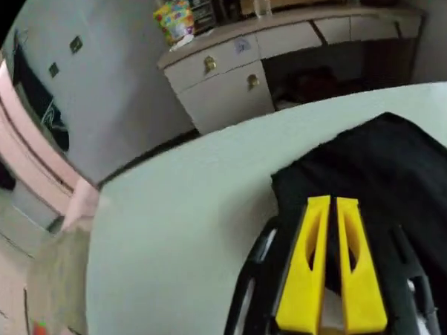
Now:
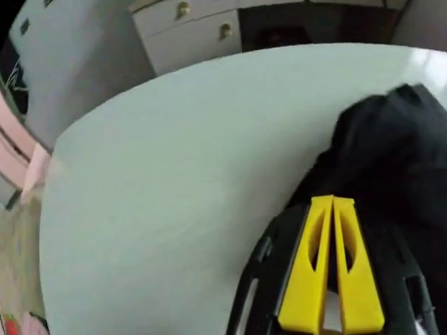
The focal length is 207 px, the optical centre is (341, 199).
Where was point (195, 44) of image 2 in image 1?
[228, 95]
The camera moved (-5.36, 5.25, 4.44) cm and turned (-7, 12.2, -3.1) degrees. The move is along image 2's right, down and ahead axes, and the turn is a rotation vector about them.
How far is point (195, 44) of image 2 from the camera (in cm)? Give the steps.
In image 1: (228, 95)
Lens distortion: too large to triangulate
Estimated depth: about 73.9 cm
